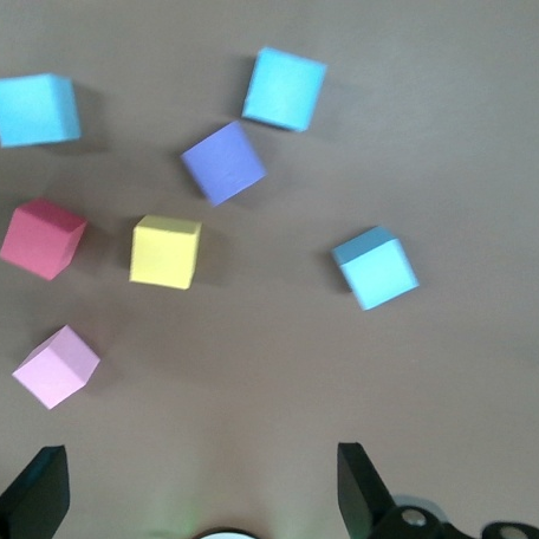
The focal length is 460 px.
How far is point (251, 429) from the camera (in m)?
0.62
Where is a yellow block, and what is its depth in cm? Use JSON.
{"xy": [166, 242], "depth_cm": 47.3}
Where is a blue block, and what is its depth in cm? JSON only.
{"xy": [34, 111], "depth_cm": 43.2}
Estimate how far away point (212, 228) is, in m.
0.53
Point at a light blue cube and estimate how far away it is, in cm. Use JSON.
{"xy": [374, 262], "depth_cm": 47.6}
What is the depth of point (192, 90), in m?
0.48
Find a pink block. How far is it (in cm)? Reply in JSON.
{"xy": [58, 367], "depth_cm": 52.1}
